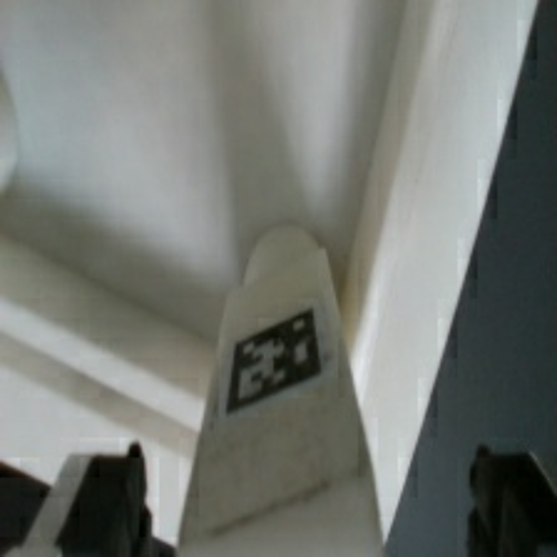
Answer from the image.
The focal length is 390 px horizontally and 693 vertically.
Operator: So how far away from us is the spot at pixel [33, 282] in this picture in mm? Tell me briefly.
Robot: Approximately 131 millimetres.
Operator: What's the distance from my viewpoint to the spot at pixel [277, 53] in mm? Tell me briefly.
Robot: Close to 132 millimetres.
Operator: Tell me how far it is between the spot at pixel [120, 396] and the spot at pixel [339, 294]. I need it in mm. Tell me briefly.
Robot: Somewhere around 79 millimetres.
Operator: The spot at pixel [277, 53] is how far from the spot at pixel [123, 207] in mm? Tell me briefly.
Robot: Approximately 63 millimetres.
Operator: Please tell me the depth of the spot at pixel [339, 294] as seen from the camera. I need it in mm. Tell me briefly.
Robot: About 147 millimetres from the camera.
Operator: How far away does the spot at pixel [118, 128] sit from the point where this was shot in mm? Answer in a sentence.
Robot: I'd estimate 136 millimetres.
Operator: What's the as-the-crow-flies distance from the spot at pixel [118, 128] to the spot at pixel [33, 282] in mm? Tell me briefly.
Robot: 40 millimetres
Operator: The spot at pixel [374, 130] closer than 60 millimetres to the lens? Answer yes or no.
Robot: No.
